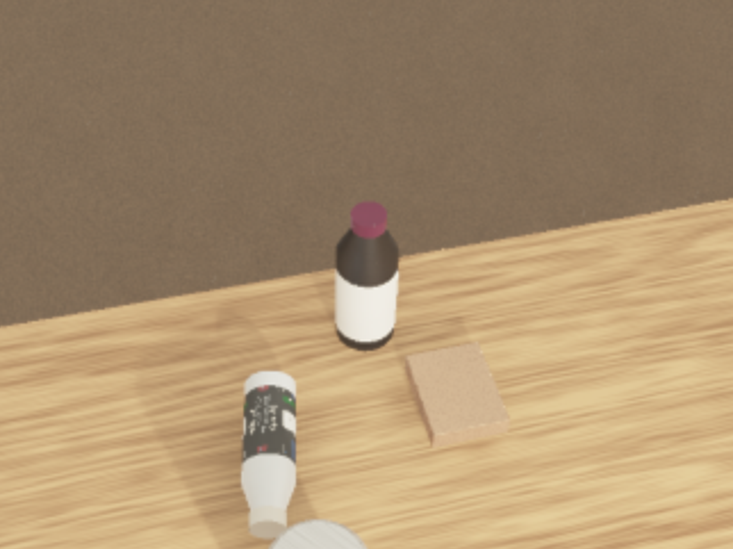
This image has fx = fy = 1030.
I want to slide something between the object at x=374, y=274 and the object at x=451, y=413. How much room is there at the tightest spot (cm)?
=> 3 cm
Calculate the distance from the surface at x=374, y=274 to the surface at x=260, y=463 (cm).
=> 18 cm
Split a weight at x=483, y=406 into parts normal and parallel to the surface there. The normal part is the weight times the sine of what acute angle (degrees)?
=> 90 deg
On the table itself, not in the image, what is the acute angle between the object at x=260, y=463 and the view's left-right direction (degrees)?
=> 88 deg
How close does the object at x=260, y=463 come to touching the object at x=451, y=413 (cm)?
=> 10 cm
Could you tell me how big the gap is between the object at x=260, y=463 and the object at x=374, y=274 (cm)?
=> 7 cm
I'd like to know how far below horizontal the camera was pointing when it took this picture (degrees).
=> 49 deg
